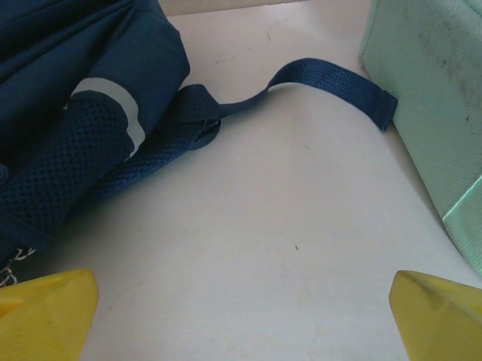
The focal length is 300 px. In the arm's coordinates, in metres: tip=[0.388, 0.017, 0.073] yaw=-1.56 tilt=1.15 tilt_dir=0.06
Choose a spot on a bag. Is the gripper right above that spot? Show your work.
Bag: at (76, 98)
Spot straight below the gripper: (256, 329)
Error right in the image: about -0.085 m
Error up in the image: about 0.094 m
Image right, in the arm's axes = (cos(yaw), sin(yaw)) = (cos(-1.56), sin(-1.56)) = (0.011, -1.000)
Image up, in the arm's axes = (-sin(yaw), cos(yaw)) = (1.000, 0.011)
Move = error right * image right + error up * image up = -0.085 * (0.011, -1.000) + 0.094 * (1.000, 0.011) = (0.093, 0.086) m
New position = tip + move = (0.388, 0.017) + (0.093, 0.086) = (0.481, 0.103) m
Length of the move = sqrt(0.093^2 + 0.086^2) = 0.127 m
Lined up (within 0.02 m)? 0.127 >= 0.02, so no
